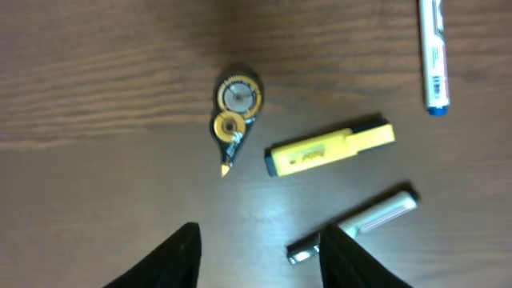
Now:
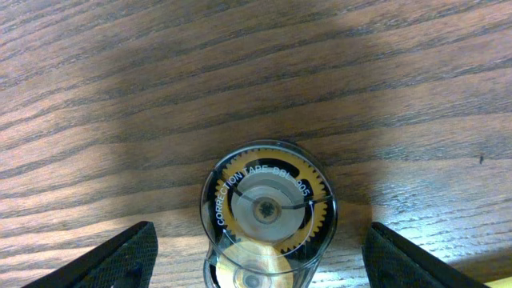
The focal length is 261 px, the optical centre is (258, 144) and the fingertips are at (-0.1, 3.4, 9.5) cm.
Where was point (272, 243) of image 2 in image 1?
[238, 112]
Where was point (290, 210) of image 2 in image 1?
[246, 97]
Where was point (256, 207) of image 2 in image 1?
[234, 96]
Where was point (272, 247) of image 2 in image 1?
[238, 113]
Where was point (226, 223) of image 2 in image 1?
[221, 103]
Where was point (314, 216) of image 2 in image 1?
[255, 102]
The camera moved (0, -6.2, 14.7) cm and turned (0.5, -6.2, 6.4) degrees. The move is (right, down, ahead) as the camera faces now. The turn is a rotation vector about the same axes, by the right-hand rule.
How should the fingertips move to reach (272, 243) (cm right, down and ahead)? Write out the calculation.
Match in image 1: (238, 112)
Lens distortion: small
Corrected for the turn = (238, 112) rotated by (-0.5, 6.2, -6.4) degrees = (263, 115)
Parallax in y = 115 - 243 = -128 px
Pixels from centre = 115 - 144 = -29 px
Depth = (focal length · move down - pixels from centre · move ahead) / parallax = (261 · (-6.2) - (-29) · 14.7) / (-128) = (-1618.2 - (-426.3)) / (-128) = -1191.9 / (-128) = 9.3 cm
Right of the camera = (x - centre x) · depth / focal length = (272 - 258) · 9.3 / 261 = 0.5 cm
Down from the camera = (y - centre y) · depth / focal length = (243 - 144) · 9.3 / 261 = 3.5 cm
Offset = (right, down, depth) - fingertips = (0.5, 3.5, 9.3) - (-0.1, 3.4, 9.5) = (0.6, 0.1, -0.2) cm
Is that point where the fingertips would close? yes
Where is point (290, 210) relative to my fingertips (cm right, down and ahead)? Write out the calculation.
Match in image 1: (246, 97)
Lens distortion: small
Corrected for the turn = (246, 97) rotated by (-0.5, 6.2, -6.4) degrees = (269, 99)
Parallax in y = 99 - 210 = -111 px
Pixels from centre = 99 - 144 = -45 px
Depth = (focal length · move down - pixels from centre · move ahead) / parallax = (261 · (-6.2) - (-45) · 14.7) / (-111) = (-1618.2 - (-661.5)) / (-111) = -956.7 / (-111) = 8.6 cm
Right of the camera = (x - centre x) · depth / focal length = (290 - 258) · 8.6 / 261 = 1.1 cm
Down from the camera = (y - centre y) · depth / focal length = (210 - 144) · 8.6 / 261 = 2.2 cm
Offset = (right, down, depth) - fingertips = (1.1, 2.2, 8.6) - (-0.1, 3.4, 9.5) = (1.2, -1.2, -0.9) cm
Is that point where the fingertips would close? maybe
